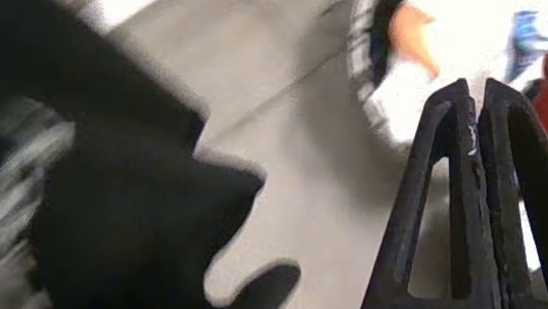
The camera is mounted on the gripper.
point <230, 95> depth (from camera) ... 1.26 m.
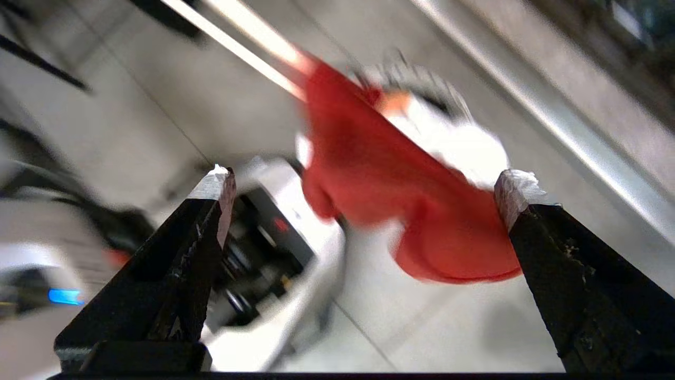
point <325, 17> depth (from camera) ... 1.16 m.
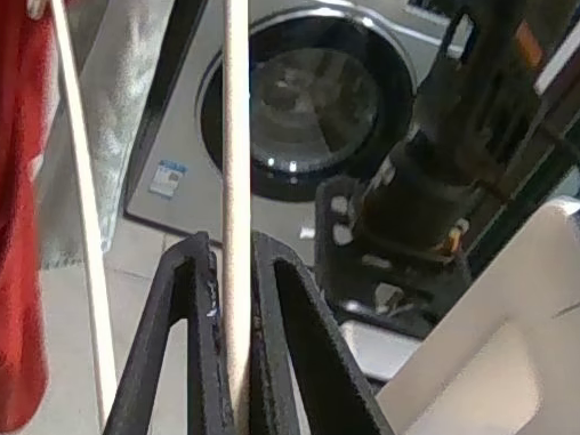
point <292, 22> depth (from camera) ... 1.57 m.
